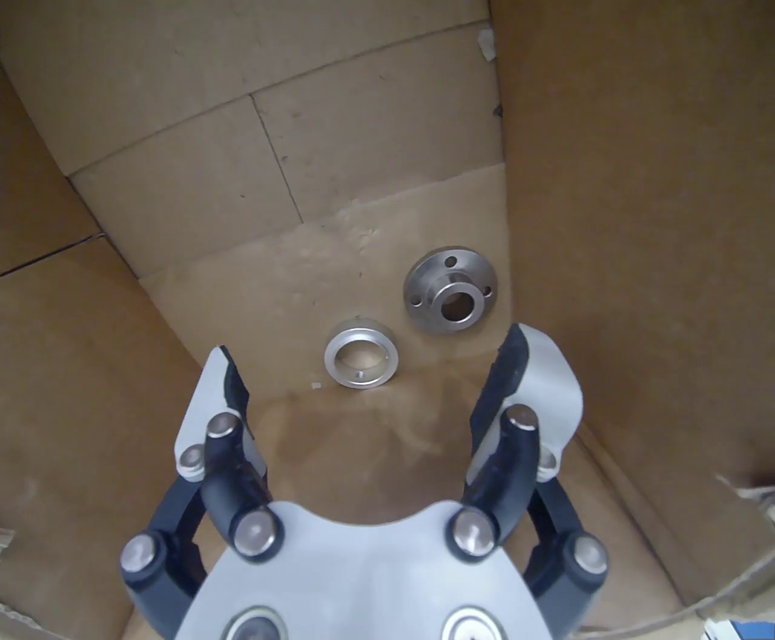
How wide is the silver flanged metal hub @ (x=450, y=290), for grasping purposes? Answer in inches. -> About 2.2 inches
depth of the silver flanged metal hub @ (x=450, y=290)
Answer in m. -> About 0.161 metres
